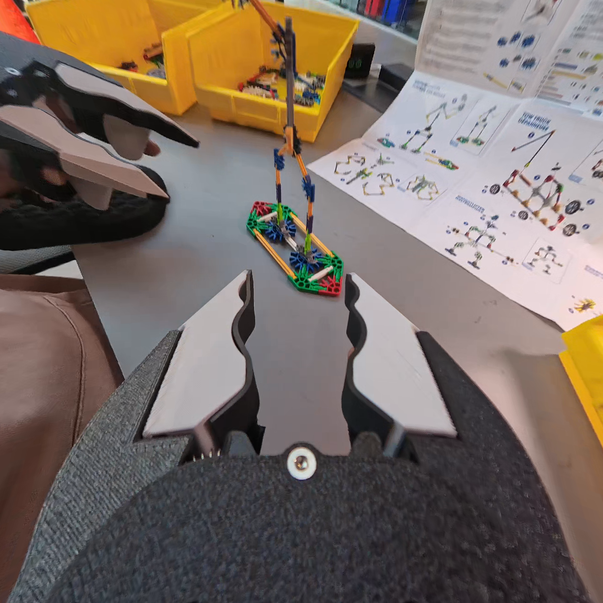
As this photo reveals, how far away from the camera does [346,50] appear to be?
16.98 inches

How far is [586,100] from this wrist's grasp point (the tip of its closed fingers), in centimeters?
45.6

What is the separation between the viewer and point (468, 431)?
0.203 ft

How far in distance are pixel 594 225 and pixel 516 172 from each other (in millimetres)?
123

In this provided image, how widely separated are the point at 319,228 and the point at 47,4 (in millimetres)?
541

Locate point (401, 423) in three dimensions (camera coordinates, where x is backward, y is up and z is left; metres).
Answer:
(-0.063, -0.030, -0.025)

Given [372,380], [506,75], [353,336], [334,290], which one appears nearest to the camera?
[372,380]

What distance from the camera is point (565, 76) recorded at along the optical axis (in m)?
0.319

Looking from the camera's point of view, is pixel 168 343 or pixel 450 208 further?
pixel 450 208

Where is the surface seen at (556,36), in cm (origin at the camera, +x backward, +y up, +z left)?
(-30.8, 32.3, -31.0)

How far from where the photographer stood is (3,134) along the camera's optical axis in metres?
0.156

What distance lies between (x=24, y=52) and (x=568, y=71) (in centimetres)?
55.9

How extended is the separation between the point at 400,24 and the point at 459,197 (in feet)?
17.090

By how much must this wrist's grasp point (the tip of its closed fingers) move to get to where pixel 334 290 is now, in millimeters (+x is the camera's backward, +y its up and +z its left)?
(-123, -3, -36)

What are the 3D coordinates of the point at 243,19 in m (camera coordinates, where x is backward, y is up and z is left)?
(-0.472, 0.526, 0.108)

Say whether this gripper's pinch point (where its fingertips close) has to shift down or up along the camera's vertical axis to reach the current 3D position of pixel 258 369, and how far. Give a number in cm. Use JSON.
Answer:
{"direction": "down", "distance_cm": 7.5}

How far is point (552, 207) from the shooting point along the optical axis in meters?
0.363

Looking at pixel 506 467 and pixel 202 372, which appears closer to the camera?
pixel 506 467

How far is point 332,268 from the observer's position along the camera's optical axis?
284 mm

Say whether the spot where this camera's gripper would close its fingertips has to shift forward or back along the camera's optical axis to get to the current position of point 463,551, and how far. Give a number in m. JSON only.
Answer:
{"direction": "back", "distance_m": 0.112}

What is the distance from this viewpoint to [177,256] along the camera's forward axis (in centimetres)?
28.3

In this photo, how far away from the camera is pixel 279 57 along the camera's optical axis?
0.555 m

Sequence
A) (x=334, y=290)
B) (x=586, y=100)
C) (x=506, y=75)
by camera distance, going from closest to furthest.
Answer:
(x=334, y=290) → (x=586, y=100) → (x=506, y=75)

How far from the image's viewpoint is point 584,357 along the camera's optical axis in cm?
21.5

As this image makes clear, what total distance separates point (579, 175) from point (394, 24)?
5.166 m

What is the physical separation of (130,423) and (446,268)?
1.114ft

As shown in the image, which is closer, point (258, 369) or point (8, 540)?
point (8, 540)
